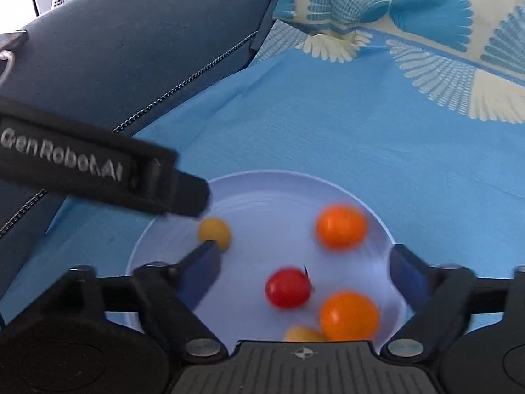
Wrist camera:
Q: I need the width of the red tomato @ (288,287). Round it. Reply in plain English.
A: Side to side, the width of the red tomato @ (288,287) is about 0.03 m.
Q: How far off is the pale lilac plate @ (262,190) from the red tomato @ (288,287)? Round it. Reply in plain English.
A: The straight-line distance between the red tomato @ (288,287) and the pale lilac plate @ (262,190) is 0.10 m.
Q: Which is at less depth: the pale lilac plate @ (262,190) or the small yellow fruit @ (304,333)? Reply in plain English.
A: For the pale lilac plate @ (262,190) versus the small yellow fruit @ (304,333), closer to the camera is the small yellow fruit.
